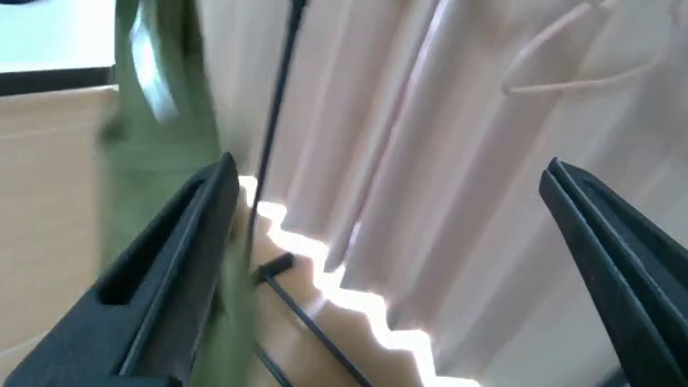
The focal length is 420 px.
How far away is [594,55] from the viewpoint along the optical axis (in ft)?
2.12

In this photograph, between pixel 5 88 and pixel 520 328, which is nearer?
pixel 520 328

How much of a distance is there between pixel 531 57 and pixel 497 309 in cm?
56.0

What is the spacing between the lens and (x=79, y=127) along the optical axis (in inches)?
58.04

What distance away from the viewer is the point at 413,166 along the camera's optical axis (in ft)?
3.06

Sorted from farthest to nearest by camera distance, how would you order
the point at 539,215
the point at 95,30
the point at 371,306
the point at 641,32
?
the point at 95,30 → the point at 371,306 → the point at 539,215 → the point at 641,32

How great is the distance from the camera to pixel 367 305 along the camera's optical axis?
1.16 meters

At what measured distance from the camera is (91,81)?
1.68m

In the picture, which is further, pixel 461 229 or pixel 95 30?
pixel 95 30

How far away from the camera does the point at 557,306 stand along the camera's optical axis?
0.86 metres

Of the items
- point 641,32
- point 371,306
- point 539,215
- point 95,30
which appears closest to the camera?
point 641,32

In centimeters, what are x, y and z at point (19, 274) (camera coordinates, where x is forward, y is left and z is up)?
(104.0, 77.9, -19.5)

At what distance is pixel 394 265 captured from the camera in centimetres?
110.0

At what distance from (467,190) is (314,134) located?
39.8 cm

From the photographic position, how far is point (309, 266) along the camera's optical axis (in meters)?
1.22

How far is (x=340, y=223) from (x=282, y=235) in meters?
0.22

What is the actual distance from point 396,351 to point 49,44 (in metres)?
1.68

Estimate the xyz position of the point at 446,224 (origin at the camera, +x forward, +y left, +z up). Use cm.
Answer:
(92.0, -22.7, -6.7)

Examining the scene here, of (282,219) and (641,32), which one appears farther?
(282,219)

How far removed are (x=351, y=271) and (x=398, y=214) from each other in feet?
0.81

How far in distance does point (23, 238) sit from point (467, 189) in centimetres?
111.9

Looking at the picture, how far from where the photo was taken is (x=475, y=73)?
2.531ft

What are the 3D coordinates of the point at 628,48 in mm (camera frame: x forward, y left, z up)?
(618, -434, 222)
